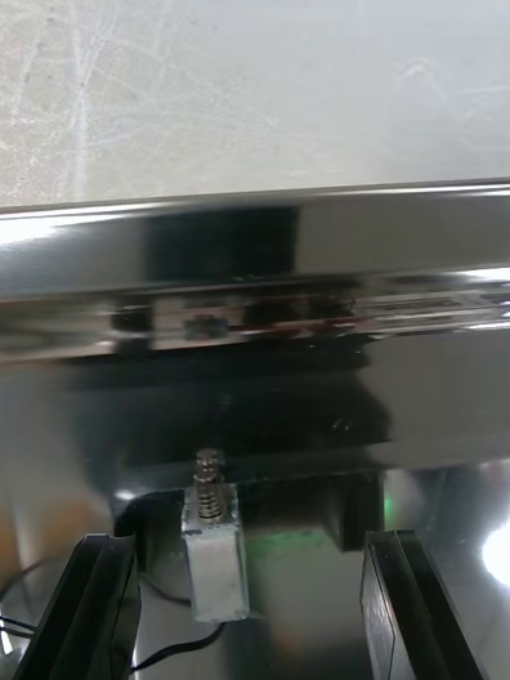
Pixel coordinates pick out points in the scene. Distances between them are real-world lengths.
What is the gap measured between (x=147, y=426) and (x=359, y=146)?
0.069m

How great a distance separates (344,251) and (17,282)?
44mm

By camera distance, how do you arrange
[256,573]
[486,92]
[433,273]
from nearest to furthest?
[433,273]
[486,92]
[256,573]

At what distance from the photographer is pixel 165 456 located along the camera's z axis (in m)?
0.106

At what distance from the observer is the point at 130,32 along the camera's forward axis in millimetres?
86

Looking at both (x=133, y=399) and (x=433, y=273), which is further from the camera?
(x=133, y=399)

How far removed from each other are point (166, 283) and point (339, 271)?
0.077 ft

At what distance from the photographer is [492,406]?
0.357 feet

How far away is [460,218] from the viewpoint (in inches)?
2.65

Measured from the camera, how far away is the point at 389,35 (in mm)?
89

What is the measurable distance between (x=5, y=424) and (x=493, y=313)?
0.101 metres

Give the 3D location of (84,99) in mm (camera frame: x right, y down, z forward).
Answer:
(-31, -43, 89)

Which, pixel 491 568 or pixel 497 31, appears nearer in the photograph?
pixel 497 31

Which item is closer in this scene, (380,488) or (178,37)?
(178,37)

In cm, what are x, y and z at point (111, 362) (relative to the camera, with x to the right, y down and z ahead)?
(-2.8, 0.4, 10.0)

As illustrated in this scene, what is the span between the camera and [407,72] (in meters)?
0.090

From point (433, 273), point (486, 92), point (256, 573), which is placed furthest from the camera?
point (256, 573)

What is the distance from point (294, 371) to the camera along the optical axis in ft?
0.339

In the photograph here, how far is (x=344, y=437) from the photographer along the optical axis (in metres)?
0.108

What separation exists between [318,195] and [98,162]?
48 mm

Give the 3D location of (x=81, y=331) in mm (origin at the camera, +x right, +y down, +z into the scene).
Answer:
(-33, -2, 96)

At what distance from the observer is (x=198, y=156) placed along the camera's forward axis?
9.2cm
